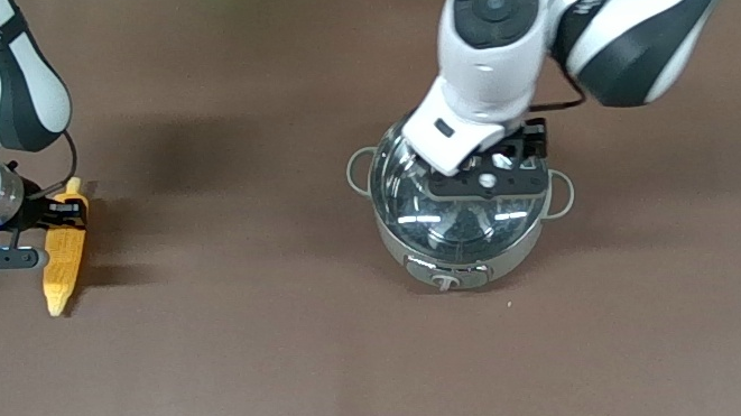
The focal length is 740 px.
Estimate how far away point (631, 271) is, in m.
1.072
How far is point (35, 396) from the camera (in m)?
1.036
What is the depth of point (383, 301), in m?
1.077
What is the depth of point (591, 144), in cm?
115.2
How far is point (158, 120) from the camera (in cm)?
118.4
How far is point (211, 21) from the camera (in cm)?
124.2
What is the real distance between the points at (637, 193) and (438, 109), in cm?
52.9
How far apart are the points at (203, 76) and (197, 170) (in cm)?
16.7
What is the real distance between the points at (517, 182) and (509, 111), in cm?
8.1
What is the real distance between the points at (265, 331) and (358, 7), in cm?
55.3
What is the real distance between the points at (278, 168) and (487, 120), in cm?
57.1
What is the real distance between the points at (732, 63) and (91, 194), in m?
1.036
